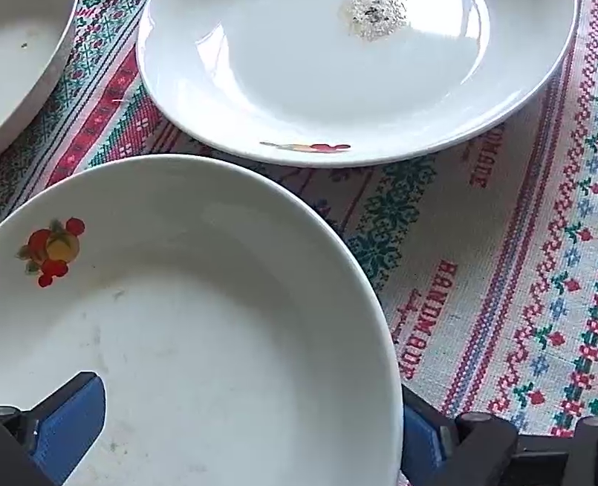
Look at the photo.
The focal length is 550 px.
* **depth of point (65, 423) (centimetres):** 10.6
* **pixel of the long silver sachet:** no long silver sachet visible
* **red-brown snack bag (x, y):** not visible
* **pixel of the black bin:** not in view
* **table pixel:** (495, 268)
